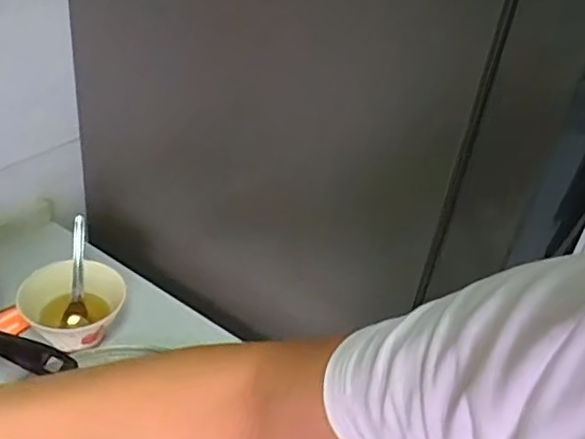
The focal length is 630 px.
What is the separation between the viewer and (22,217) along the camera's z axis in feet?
3.068

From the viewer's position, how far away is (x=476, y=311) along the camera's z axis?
268 millimetres

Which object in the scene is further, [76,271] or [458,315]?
[76,271]

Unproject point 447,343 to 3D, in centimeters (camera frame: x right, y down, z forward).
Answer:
(6.8, 5.4, 27.6)

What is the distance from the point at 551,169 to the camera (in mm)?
1277

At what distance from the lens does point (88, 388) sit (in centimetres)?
39.2

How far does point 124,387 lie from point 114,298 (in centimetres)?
43.8

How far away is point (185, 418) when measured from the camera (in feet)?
1.242

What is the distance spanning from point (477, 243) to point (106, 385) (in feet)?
3.075

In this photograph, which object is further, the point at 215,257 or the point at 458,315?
the point at 215,257

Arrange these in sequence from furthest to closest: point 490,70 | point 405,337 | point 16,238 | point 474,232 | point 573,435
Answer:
point 474,232
point 16,238
point 490,70
point 405,337
point 573,435

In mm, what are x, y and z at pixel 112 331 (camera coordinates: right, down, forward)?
(-232, 144, 813)

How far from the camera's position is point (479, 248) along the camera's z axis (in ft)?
4.002

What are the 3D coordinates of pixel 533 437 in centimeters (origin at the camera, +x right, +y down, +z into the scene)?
(8.8, 7.9, 23.1)

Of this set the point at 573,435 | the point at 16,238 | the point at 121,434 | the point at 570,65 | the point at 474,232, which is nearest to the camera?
the point at 573,435

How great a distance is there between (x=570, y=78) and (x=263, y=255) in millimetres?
492

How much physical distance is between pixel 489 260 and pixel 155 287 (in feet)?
2.238

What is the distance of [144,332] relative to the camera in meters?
0.825

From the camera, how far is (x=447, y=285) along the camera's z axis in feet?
4.132

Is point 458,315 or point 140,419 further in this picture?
point 140,419

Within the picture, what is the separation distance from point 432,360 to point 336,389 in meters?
0.061

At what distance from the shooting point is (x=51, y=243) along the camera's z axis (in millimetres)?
970

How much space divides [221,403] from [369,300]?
0.509m
